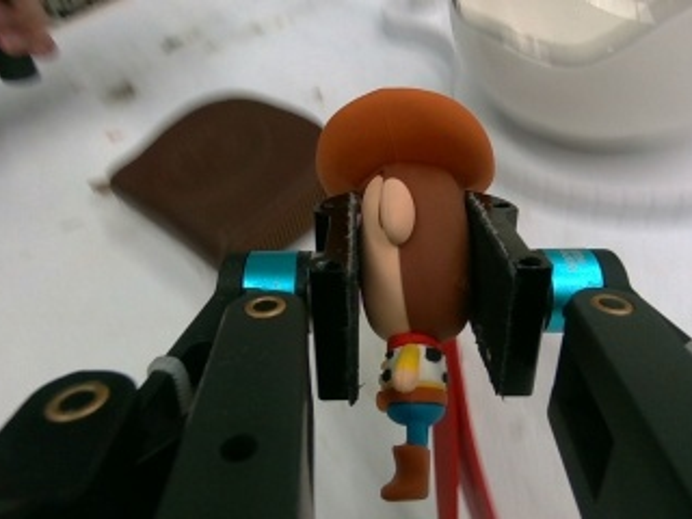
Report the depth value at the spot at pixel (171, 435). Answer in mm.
~66 mm.
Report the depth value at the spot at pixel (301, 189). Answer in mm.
~205 mm.
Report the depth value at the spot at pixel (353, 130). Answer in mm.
~117 mm.
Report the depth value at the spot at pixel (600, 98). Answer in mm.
~155 mm.
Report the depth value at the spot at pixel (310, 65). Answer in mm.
~319 mm.
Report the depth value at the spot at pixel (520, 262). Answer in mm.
~82 mm.
